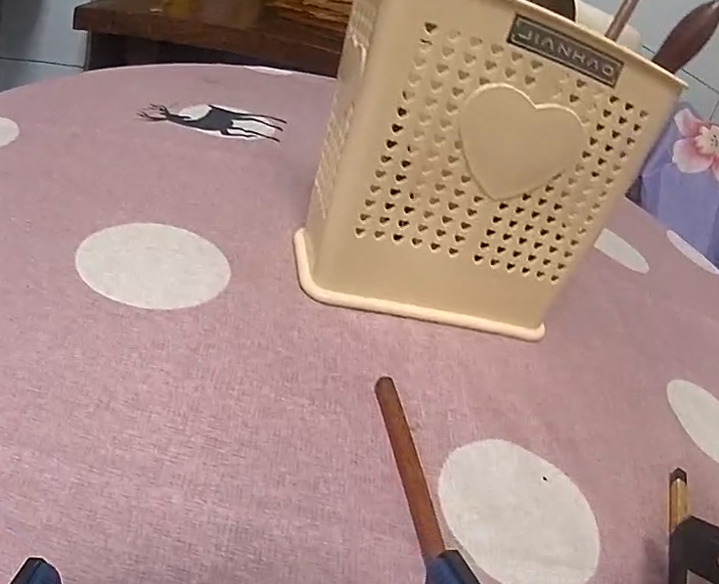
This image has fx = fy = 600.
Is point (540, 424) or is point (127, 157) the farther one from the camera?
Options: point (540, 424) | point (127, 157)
point (127, 157)
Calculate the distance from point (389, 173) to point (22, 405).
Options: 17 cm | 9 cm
17 cm
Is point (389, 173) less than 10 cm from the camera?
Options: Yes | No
No
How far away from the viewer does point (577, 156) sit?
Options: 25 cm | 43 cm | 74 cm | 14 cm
25 cm
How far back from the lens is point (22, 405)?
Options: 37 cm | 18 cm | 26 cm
18 cm
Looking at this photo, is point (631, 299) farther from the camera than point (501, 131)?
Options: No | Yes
Yes
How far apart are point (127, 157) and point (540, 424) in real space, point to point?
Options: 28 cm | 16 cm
28 cm
